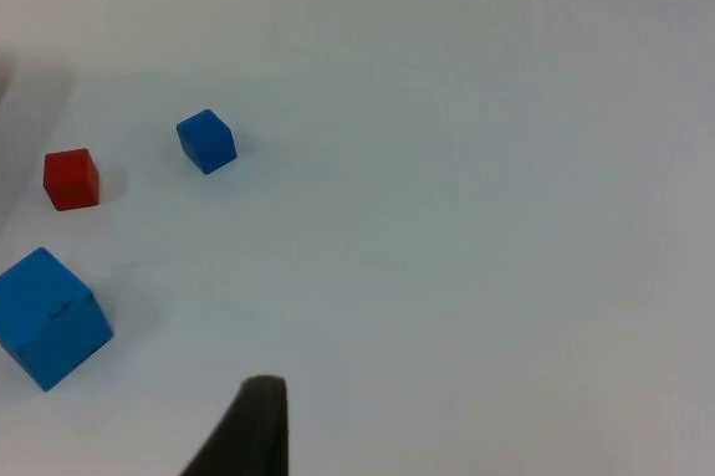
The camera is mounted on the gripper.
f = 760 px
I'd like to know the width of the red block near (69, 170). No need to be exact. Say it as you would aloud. four centimetres
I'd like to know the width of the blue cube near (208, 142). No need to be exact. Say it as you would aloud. four centimetres
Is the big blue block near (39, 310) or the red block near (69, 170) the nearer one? the big blue block
